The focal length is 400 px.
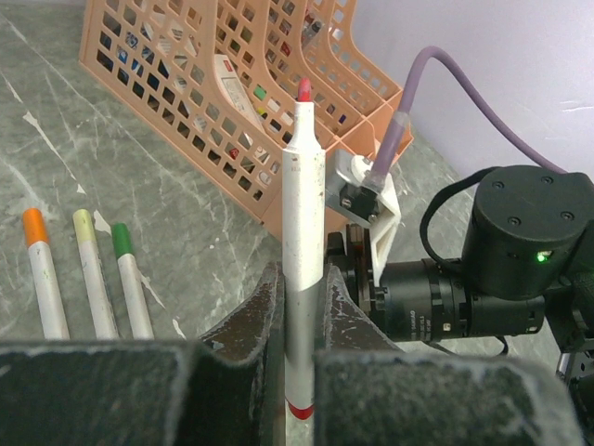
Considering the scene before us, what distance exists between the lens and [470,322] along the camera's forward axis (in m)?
0.252

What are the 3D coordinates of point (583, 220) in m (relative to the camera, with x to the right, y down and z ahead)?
(0.145, -0.001, 0.191)

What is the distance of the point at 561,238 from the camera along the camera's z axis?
187 mm

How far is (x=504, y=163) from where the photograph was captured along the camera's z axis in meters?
0.725

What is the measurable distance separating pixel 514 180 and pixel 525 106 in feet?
1.876

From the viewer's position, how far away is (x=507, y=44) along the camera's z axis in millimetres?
667

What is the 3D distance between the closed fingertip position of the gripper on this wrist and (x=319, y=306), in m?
0.051

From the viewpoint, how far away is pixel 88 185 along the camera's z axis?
0.353 meters

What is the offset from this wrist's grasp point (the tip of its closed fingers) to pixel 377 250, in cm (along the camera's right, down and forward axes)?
(4.5, -0.1, 9.9)

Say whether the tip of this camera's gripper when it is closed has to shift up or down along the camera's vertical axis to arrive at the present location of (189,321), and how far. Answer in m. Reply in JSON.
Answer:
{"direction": "down", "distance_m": 0.059}

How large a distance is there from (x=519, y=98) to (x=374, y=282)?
2.001 feet

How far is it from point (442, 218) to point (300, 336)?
543mm

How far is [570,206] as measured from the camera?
197 millimetres

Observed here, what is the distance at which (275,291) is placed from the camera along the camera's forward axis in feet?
0.358

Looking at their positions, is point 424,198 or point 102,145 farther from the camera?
point 424,198

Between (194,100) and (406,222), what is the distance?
319 mm

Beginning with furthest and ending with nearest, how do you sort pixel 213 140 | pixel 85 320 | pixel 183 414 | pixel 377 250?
1. pixel 213 140
2. pixel 85 320
3. pixel 377 250
4. pixel 183 414

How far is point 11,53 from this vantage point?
404 mm

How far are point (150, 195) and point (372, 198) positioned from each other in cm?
23.2

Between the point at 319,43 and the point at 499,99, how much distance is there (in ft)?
1.223

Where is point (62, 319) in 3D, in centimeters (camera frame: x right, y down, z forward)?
(-15.4, 6.4, 27.4)

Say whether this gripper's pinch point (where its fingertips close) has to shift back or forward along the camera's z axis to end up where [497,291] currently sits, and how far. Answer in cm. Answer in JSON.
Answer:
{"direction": "forward", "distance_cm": 7.7}

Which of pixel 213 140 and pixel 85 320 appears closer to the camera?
pixel 85 320

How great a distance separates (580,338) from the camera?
0.233m

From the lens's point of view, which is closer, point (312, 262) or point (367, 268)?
point (312, 262)

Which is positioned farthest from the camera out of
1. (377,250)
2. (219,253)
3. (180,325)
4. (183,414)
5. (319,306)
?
(219,253)

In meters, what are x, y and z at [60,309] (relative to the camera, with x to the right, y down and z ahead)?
(-0.157, 0.058, 0.278)
